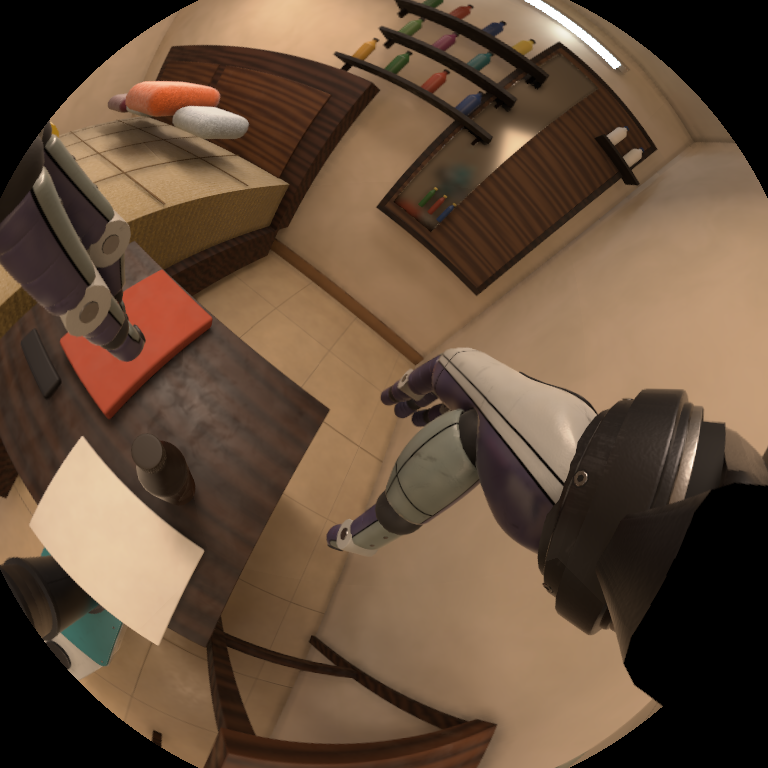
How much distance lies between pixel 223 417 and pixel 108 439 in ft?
0.718

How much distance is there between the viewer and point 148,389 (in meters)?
0.307

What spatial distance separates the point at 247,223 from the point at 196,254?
344 mm

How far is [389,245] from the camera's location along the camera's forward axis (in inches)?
53.63

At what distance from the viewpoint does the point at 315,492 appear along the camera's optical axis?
39.07 inches

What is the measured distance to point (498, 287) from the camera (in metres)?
1.331

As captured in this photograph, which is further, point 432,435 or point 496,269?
point 496,269

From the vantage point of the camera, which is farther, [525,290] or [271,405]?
[525,290]

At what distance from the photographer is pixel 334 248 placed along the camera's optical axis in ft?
4.788

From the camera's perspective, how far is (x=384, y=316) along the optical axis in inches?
66.85

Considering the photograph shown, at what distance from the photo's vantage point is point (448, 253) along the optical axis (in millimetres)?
1212

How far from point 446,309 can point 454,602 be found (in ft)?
4.884

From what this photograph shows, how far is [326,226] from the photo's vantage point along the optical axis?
1368 mm

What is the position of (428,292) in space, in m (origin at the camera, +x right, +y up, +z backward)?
(0.273, 0.561, -1.494)

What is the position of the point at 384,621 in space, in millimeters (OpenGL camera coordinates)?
(1, -692, -522)

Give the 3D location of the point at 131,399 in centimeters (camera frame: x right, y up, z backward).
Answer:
(-41.8, -2.6, -27.8)

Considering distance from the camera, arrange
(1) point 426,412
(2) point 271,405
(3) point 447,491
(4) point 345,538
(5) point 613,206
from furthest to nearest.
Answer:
1. (5) point 613,206
2. (2) point 271,405
3. (1) point 426,412
4. (4) point 345,538
5. (3) point 447,491

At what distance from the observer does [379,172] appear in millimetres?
1074

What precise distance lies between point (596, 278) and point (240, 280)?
5.801ft

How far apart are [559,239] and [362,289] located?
1.258 metres

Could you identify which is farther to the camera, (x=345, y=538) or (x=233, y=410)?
(x=233, y=410)

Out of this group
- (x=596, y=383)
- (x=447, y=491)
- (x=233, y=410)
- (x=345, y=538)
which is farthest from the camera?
(x=596, y=383)

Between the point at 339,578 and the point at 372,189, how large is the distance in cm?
191.8
